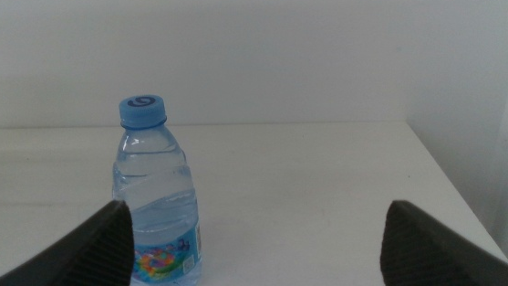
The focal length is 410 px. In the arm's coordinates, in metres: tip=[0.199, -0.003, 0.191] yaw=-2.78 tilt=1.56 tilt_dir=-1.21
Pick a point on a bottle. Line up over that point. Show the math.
Bottle: at (151, 175)
Where the gripper would land: below the image
Gap right in the image ~ -0.072 m
Gap up in the image ~ 0.171 m
Image right, in the arm's axes = (cos(yaw), sin(yaw)) = (cos(-2.78), sin(-2.78)) = (-0.935, -0.354)
Image up, in the arm's axes = (-sin(yaw), cos(yaw)) = (0.354, -0.935)
Move = gap right * image right + gap up * image up = -0.072 * (-0.935, -0.354) + 0.171 * (0.354, -0.935) = (0.128, -0.134) m
Target = tip + move = (0.199, -0.003) + (0.128, -0.134) = (0.327, -0.137) m
Distance to move = sqrt(0.128**2 + (-0.134)**2) = 0.185 m
Lined up already (within 0.02 m)? 0.185 >= 0.02, so no
